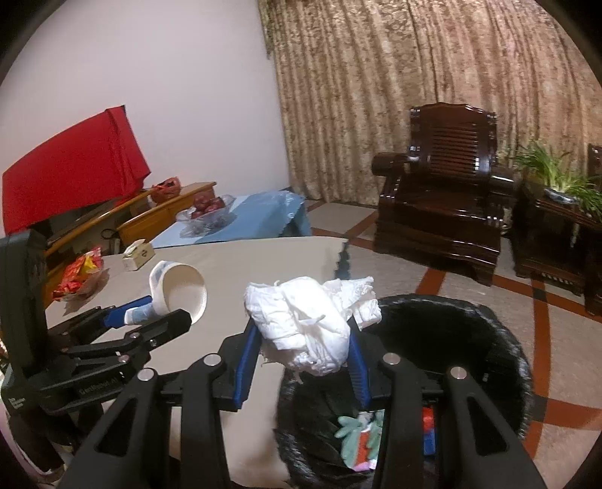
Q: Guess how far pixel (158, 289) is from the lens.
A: It's roughly 14.5 cm from the lens.
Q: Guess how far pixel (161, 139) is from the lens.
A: It's roughly 149.3 cm from the lens.
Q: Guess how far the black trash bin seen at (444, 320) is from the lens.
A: It's roughly 31.0 cm from the lens.
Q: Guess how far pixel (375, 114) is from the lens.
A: It's roughly 176.5 cm from the lens.
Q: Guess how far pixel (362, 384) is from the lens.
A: It's roughly 6.9 cm from the lens.
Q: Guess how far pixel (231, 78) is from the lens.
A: It's roughly 179.0 cm from the lens.
